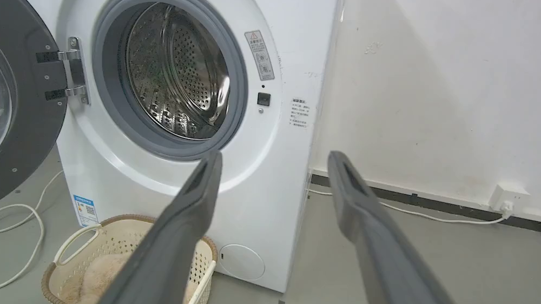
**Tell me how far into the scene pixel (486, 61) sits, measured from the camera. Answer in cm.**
That's 76.6 cm.

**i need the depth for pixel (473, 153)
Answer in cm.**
Roughly 88.3 cm.

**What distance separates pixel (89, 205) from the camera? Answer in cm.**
It's roughly 68.7 cm from the lens.

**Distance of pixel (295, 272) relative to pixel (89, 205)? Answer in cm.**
Estimated: 57.1 cm.

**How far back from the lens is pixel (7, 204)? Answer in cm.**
That's 83.3 cm.

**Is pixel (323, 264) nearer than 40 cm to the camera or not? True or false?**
False

